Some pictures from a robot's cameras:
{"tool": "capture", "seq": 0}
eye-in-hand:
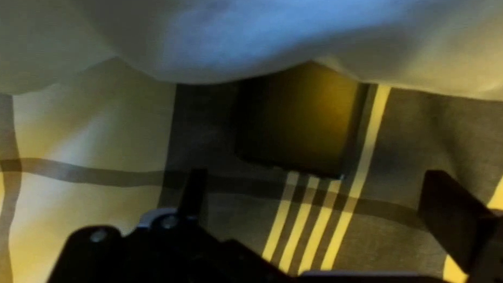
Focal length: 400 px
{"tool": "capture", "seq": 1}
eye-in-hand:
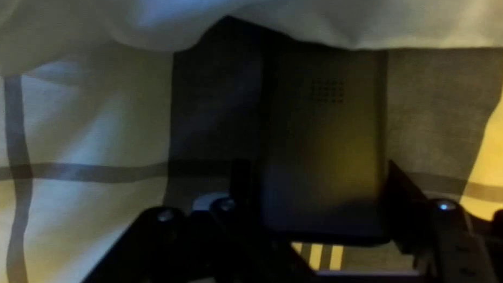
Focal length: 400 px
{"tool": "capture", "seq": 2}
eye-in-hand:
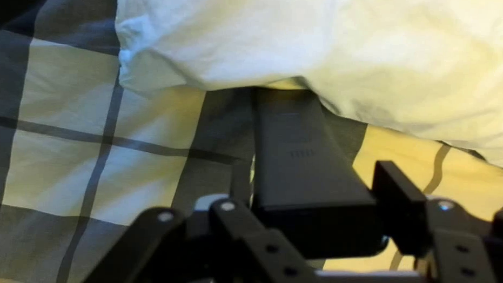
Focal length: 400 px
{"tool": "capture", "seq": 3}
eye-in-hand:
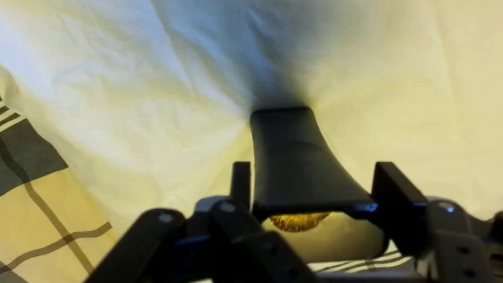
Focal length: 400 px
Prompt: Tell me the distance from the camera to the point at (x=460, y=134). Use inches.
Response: 12.4 inches

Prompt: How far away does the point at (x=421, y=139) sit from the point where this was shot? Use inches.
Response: 12.5 inches

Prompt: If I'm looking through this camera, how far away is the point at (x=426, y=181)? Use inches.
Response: 13.3 inches

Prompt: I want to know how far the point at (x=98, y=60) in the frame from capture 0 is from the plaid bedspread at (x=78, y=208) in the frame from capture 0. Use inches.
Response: 3.7 inches

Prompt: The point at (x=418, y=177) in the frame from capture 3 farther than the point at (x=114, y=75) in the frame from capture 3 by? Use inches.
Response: 2.0 inches

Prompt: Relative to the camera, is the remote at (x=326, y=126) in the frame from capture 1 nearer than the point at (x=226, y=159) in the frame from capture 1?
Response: yes

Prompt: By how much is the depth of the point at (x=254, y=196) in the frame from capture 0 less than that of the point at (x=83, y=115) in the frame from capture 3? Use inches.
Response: 4.0 inches

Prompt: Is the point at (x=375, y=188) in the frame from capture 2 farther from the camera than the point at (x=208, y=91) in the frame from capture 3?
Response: no

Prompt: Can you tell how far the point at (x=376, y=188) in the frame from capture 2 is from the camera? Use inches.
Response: 6.5 inches

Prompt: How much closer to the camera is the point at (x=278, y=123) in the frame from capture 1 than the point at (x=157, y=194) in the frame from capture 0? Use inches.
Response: 1.9 inches

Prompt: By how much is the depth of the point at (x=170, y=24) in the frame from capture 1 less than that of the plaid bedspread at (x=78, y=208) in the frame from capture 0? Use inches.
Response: 2.9 inches

